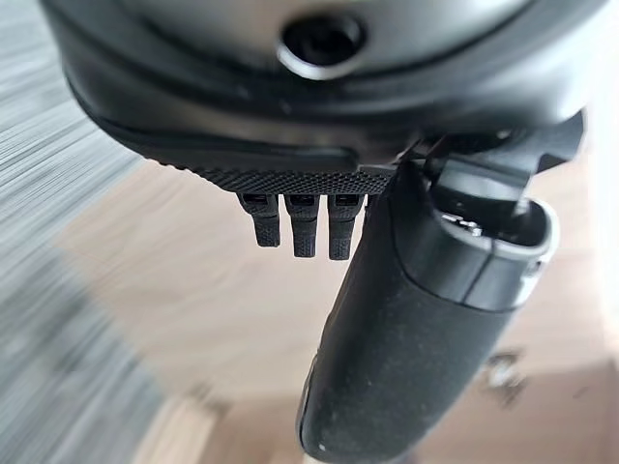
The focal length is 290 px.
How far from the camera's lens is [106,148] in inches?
27.99

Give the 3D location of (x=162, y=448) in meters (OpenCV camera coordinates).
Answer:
(-0.317, 0.402, 0.576)

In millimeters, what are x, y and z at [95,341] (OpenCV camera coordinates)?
(-456, 195, 584)

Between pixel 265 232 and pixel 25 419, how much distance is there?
637 millimetres

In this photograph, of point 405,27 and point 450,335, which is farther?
point 450,335

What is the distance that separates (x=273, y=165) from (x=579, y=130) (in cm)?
5.9

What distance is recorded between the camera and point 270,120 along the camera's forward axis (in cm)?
5.1

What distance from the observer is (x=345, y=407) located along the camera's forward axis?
7.8 cm

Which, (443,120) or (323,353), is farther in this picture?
(323,353)

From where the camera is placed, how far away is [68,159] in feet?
2.077

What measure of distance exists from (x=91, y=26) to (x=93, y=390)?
0.732 metres

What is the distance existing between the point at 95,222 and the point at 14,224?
23.2 centimetres

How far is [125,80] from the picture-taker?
0.047 metres

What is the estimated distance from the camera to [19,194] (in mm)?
547

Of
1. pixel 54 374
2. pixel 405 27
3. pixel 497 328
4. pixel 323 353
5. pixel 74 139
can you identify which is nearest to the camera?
pixel 405 27

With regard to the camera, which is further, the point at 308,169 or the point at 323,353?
the point at 323,353

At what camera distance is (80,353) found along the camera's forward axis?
0.560m

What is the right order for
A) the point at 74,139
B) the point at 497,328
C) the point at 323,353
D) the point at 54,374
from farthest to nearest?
1. the point at 74,139
2. the point at 54,374
3. the point at 323,353
4. the point at 497,328

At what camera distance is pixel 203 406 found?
1.978 ft

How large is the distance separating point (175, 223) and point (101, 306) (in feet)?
1.012

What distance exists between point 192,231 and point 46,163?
0.471 m

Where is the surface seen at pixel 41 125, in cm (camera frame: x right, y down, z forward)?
(-59.4, -25.1, 60.6)

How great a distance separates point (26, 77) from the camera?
60.2 centimetres
